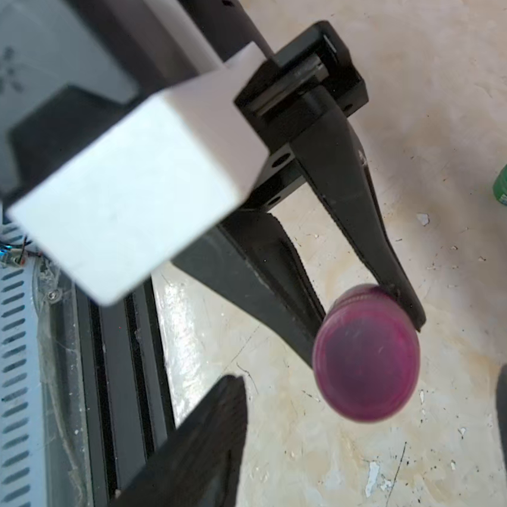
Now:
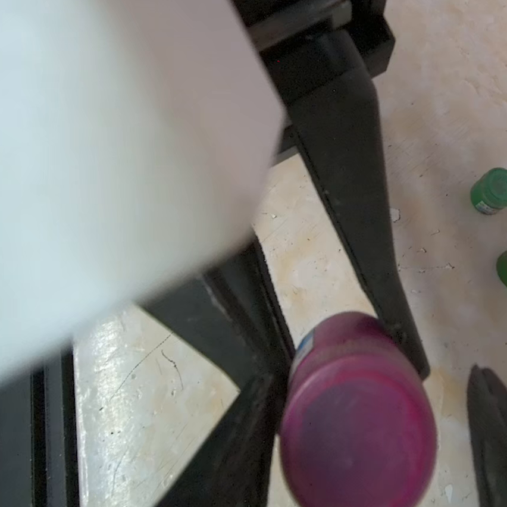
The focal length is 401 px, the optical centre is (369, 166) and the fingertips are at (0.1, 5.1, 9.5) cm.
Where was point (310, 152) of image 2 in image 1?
[308, 171]
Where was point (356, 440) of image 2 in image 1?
[363, 358]
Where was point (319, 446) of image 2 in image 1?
[339, 364]
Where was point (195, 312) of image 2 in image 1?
[249, 290]
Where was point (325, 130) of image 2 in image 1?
[316, 155]
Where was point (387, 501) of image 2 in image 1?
[388, 398]
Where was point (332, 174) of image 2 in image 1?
[326, 183]
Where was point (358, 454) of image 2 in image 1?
[365, 367]
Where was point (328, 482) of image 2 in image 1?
[349, 389]
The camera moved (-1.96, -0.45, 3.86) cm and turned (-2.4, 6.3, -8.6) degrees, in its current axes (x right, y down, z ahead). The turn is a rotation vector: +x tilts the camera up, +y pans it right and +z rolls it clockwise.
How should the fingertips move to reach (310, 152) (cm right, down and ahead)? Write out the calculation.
In image 1: (308, 171)
Lens distortion: small
With the camera's turn undone = (308, 171) rotated by (2.4, -6.3, 8.6) degrees = (263, 141)
Disparity in x = 263 - 310 = -47 px
Pixels from centre = 263 - 369 = -106 px
Depth = (focal length · move right - pixels from centre · move ahead) / disparity = (401 · (-1.96) - (-106) · 3.86) / (-47) = (-785.96 - (-409.16)) / (-47) = -376.8 / (-47) = 8.0 cm
Right of the camera = (x - centre x) · depth / focal length = (310 - 369) · 8.0 / 401 = -1.2 cm
Down from the camera = (y - centre y) · depth / focal length = (152 - 166) · 8.0 / 401 = -0.3 cm
Offset = (right, down, depth) - fingertips = (-1.2, -0.3, 8.0) - (0.1, 5.1, 9.5) = (-1.3, -5.4, -1.5) cm
Between the fingers? no
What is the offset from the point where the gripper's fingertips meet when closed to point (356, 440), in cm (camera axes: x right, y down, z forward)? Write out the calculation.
In image 1: (363, 358)
Lens distortion: small
With the camera's turn undone = (363, 358) rotated by (2.4, -6.3, 8.6) degrees = (292, 334)
Disparity in y = 334 - 440 = -106 px
Pixels from centre = 334 - 166 = 168 px
Depth = (focal length · move down - pixels from centre · move ahead) / disparity = (401 · (-0.45) - 168 · 3.86) / (-106) = (-180.45 - 648.48) / (-106) = -828.93 / (-106) = 7.8 cm
Right of the camera ≈ -0.3 cm
Down from the camera ≈ 5.0 cm
Offset = (right, down, depth) - fingertips = (-0.3, 5.0, 7.8) - (0.1, 5.1, 9.5) = (-0.4, -0.1, -1.7) cm
Between the fingers? yes
